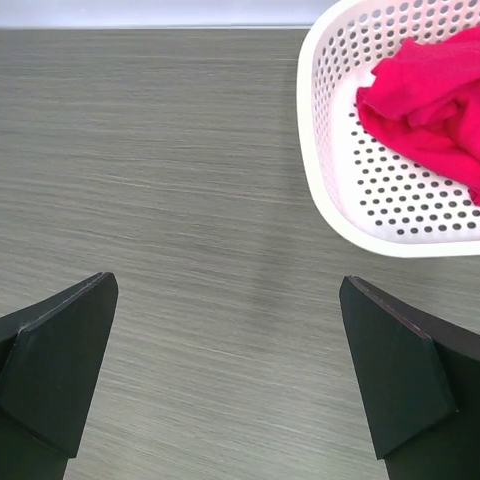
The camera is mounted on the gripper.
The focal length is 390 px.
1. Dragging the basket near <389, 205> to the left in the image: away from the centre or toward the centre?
toward the centre
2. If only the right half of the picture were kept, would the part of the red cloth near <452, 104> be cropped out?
no
